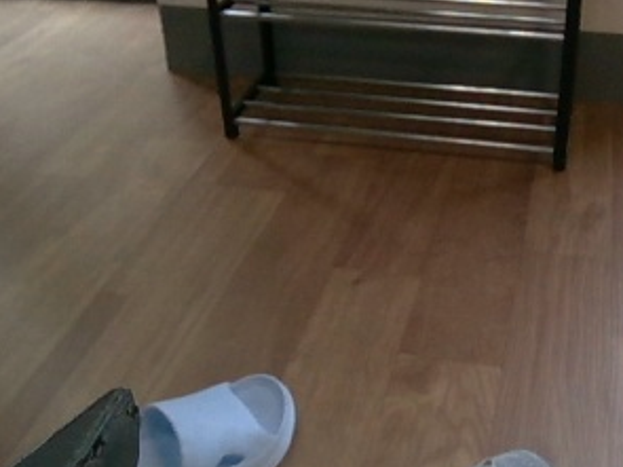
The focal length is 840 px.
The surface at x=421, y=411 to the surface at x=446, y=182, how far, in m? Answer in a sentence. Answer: As the crow flies, the surface at x=421, y=411 to the surface at x=446, y=182 is 0.43 metres.
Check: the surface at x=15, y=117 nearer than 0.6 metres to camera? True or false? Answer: false
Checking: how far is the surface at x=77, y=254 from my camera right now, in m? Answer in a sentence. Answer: The camera's distance to the surface at x=77, y=254 comes out to 1.03 metres.
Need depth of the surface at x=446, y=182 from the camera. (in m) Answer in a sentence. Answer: The distance between the lens and the surface at x=446, y=182 is 1.12 metres.
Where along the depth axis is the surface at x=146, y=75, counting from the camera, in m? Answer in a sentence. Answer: The camera's distance to the surface at x=146, y=75 comes out to 1.48 metres.
